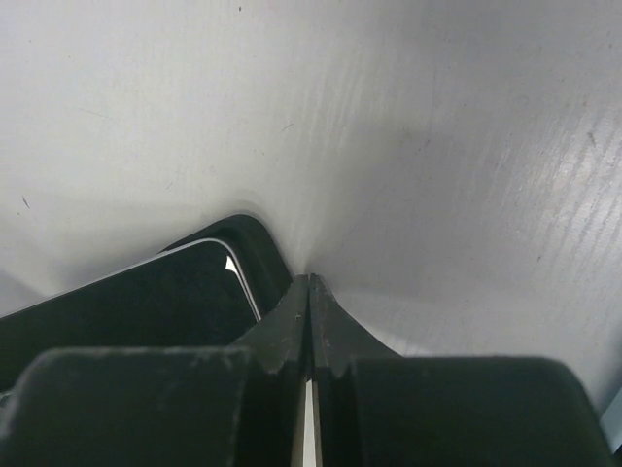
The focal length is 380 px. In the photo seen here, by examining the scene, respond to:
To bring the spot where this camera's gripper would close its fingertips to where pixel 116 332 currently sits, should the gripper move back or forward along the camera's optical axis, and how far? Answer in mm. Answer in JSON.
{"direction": "forward", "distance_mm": 28}

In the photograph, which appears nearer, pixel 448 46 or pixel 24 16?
pixel 448 46

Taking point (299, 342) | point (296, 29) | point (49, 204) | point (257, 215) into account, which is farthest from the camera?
point (49, 204)

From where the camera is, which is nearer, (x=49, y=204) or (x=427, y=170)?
(x=427, y=170)

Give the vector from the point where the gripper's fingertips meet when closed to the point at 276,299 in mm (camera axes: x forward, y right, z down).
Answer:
(2, -11, 8)

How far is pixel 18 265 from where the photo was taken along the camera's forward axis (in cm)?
24.4

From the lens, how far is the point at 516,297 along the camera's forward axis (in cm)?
12.6

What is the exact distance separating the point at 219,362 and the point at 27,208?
0.249 metres

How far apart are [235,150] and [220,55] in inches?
1.44

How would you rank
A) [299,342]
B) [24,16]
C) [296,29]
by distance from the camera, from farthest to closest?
1. [24,16]
2. [296,29]
3. [299,342]

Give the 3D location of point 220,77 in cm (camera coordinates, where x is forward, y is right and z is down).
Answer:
(15.0, -3.5, -6.3)

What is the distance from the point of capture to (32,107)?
195 mm

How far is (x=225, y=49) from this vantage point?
0.476 feet

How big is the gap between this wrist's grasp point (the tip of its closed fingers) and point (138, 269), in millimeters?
80

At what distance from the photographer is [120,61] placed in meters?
0.165

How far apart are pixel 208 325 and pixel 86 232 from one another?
0.318ft

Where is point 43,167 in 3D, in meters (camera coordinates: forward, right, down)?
(0.205, -0.146, -0.037)

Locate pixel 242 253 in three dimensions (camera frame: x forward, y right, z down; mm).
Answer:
(157, -27, 7)

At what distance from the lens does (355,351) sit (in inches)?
3.00

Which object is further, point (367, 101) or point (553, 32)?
point (367, 101)

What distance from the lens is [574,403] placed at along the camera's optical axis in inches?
1.16

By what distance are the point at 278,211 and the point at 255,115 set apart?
3.9 centimetres

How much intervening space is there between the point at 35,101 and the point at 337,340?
20.5cm

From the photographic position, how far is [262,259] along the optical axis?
6.05 inches

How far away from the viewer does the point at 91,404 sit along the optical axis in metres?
0.030

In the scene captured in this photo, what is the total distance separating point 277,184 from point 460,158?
69 mm

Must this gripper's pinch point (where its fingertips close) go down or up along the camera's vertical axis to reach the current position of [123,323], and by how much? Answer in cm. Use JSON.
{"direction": "down", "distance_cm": 2.4}
